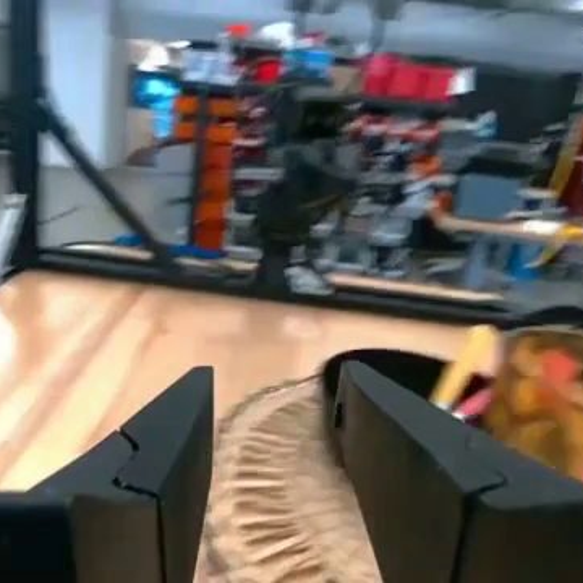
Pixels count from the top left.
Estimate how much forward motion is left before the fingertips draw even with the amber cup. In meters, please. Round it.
approx. 0.07 m

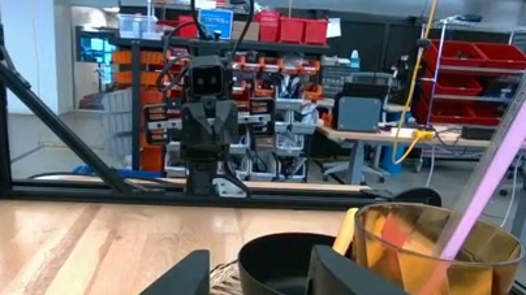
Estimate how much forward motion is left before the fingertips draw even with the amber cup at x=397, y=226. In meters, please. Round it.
approx. 0.15 m

